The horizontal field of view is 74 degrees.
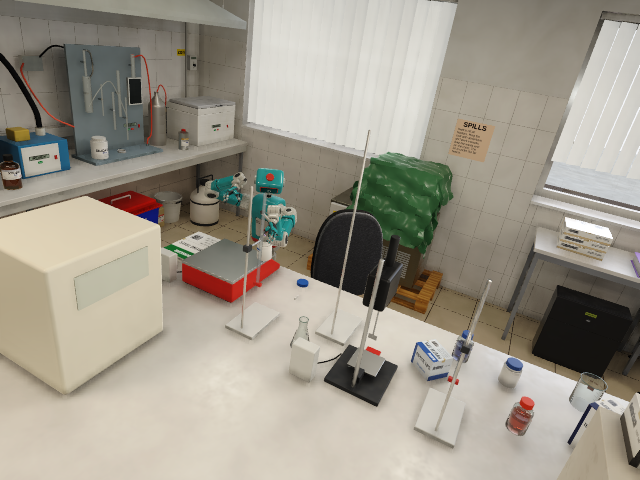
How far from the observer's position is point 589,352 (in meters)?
3.11

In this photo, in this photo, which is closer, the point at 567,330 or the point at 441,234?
the point at 567,330

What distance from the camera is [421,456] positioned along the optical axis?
138.3cm

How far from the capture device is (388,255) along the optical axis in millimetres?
1457

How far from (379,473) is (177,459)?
23.88 inches

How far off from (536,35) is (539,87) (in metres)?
0.36

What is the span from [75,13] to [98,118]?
77.2 cm

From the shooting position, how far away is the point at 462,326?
354.0cm

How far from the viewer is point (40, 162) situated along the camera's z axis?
114.53 inches

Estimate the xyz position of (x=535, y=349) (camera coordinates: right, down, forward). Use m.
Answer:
(1.656, 0.841, 3.289)

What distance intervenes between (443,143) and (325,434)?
2874mm

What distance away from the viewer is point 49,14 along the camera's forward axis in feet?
10.12

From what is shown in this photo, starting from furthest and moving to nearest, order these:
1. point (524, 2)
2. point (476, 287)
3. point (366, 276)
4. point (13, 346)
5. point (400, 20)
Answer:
point (476, 287), point (400, 20), point (524, 2), point (366, 276), point (13, 346)

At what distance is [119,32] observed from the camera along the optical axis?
3605mm

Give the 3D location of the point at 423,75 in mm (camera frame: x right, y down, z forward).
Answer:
(883, -1403, 3650)

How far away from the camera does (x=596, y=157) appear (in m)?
3.29

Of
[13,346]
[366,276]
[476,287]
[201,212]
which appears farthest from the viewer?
[201,212]

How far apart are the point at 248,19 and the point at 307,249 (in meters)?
2.30

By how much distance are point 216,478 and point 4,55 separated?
3164mm

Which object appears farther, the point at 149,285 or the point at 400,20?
the point at 400,20

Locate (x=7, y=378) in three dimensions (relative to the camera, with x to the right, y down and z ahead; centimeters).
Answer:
(-104.6, 46.4, 143.3)

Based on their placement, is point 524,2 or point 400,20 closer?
point 524,2

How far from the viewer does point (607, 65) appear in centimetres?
304.6
